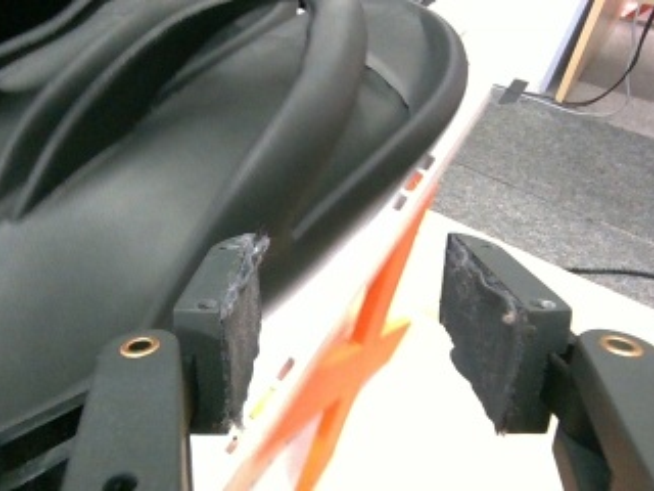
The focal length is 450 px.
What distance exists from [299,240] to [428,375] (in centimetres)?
20.0

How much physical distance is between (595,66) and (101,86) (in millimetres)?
1767

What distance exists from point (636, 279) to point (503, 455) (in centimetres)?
97.8

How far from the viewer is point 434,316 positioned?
341 mm

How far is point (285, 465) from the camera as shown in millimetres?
278

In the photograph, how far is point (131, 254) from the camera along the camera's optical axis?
0.521ft

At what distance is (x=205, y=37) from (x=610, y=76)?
169.2 cm

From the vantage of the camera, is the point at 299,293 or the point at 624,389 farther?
the point at 299,293

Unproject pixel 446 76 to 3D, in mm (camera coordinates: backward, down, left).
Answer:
(-197, -75, -53)

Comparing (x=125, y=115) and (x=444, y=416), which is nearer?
(x=125, y=115)

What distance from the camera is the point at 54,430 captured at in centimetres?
6.2

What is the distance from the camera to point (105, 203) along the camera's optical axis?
0.169 m

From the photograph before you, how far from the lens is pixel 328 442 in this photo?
0.797ft

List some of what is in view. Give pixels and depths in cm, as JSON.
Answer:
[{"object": "black sandal", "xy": [88, 224], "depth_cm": 16.6}]

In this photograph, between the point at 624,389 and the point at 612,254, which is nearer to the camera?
the point at 624,389

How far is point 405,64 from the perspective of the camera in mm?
204

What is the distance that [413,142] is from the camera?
0.183m

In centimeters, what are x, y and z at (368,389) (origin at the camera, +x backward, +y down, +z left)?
(-31.1, 10.1, -2.9)
